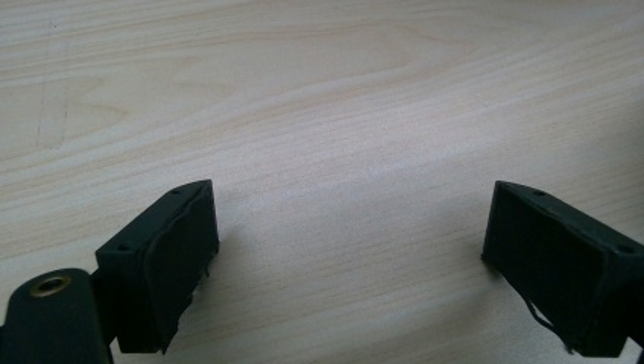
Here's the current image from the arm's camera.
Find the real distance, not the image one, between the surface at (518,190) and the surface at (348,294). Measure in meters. 0.05
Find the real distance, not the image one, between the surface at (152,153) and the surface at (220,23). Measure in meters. 0.07
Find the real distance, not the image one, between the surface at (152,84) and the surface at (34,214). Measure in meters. 0.06
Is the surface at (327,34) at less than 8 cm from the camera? no
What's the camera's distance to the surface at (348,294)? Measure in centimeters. 9
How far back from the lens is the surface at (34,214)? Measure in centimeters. 11
